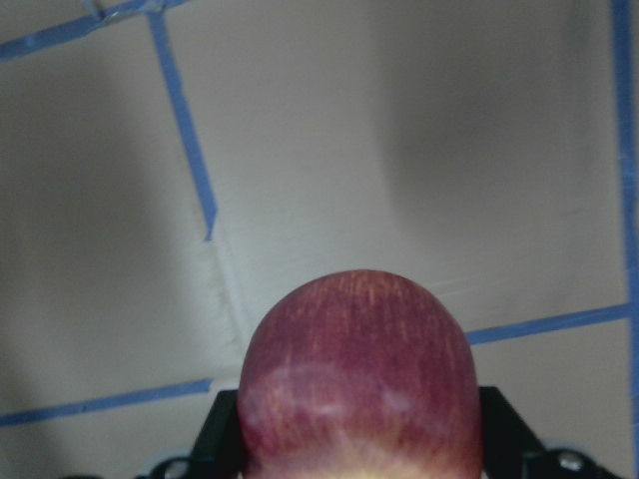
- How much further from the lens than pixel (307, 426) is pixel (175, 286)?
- 0.179 m
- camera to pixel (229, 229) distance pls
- 0.292 m
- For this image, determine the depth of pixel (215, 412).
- 0.135 m
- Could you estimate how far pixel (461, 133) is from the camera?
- 0.263 m
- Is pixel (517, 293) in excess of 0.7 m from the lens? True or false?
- false
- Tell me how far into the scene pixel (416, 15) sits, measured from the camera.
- 0.248 m
